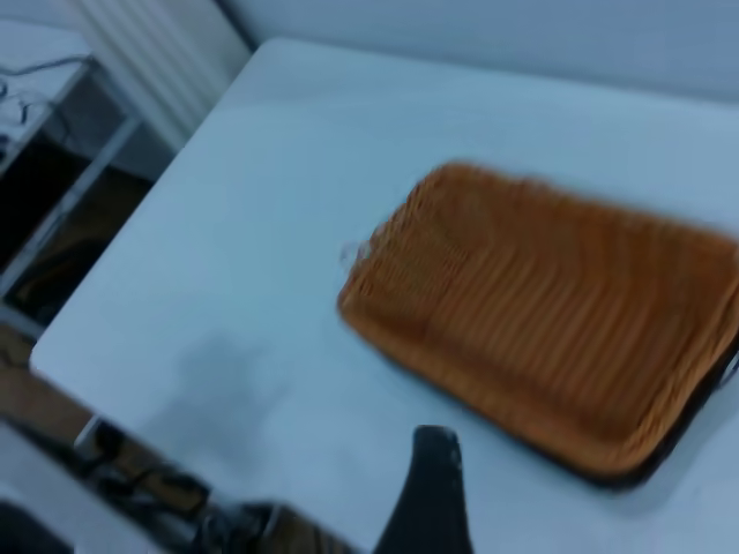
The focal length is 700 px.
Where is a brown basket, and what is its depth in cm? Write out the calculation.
Position in the image: (542, 311)
Opposite edges: (401, 205), (709, 387)
Span in the image = √((709 − 401)² + (387 − 205)²) = 358 px
Actual span ≈ 31.5 cm
Distance from the camera = focal length × actual span / span in the image = 700 × 31.5 / 358 = 61.6 cm
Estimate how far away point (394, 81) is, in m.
0.950
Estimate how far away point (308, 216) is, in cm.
87.7
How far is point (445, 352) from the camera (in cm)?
68.9
